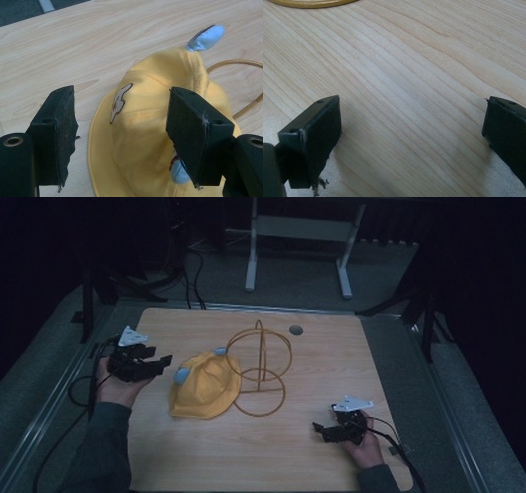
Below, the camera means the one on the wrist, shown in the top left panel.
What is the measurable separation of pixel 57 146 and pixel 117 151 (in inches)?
5.36

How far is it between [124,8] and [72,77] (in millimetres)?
197

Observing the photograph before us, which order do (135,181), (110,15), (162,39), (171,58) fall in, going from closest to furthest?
(135,181), (171,58), (162,39), (110,15)

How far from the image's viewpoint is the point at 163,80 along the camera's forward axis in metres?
0.220

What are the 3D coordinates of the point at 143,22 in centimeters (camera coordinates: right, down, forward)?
(2.1, -14.4, 41.5)

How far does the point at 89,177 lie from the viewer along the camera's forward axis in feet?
0.828

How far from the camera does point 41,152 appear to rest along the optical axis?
0.073 metres

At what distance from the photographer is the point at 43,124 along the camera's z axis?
0.232ft

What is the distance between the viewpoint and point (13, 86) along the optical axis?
12.21 inches

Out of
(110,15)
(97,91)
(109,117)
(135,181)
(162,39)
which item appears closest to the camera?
(135,181)

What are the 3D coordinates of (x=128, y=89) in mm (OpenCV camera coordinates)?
(-4, -9, 218)

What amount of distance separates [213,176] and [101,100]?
24.2 cm

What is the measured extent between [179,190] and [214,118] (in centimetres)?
10.9

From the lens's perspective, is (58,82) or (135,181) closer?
(135,181)

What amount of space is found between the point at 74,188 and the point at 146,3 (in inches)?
14.73

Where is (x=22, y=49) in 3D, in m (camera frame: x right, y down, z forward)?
(-0.188, -0.085, 0.352)

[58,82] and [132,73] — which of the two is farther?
[58,82]

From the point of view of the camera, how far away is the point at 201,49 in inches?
8.22

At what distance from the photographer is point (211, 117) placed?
0.266 feet

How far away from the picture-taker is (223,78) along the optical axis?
1.165 feet

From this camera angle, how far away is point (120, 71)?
34.5 centimetres

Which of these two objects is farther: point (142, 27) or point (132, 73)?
point (142, 27)
